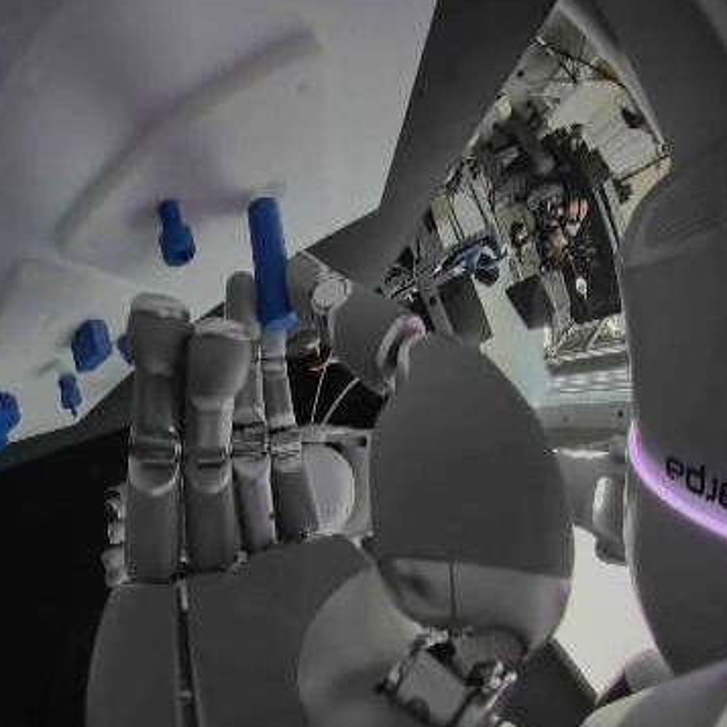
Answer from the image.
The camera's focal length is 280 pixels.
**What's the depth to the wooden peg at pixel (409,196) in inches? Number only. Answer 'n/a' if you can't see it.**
n/a

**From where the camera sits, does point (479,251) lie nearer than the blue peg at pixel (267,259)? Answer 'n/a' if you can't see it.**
No

